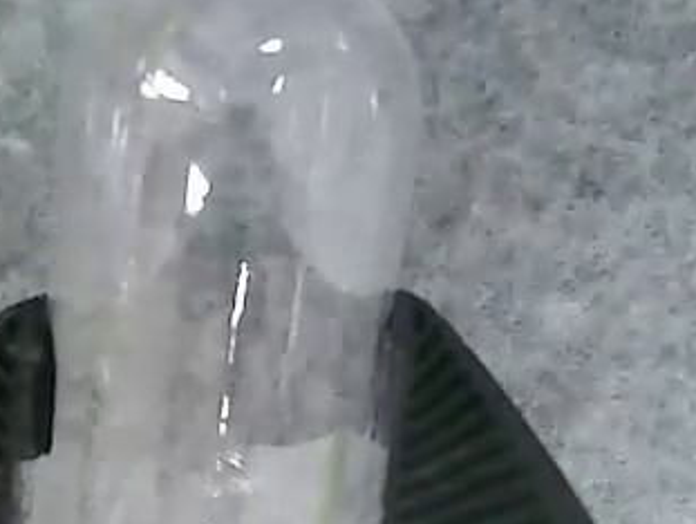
1. Let me know the depth of the bottle at <229, 218>. I need it in m. Number only.
0.129
2. Please determine how far apart the bottle at <229, 218> and pixel <408, 345> are. I need it in m. Number only.
0.028
3. Distance from pixel <692, 175> to pixel <518, 348>? I need it in m. Number only.
0.036
4. Estimate depth: pixel <518, 348>. I need it in m. Number only.
0.159
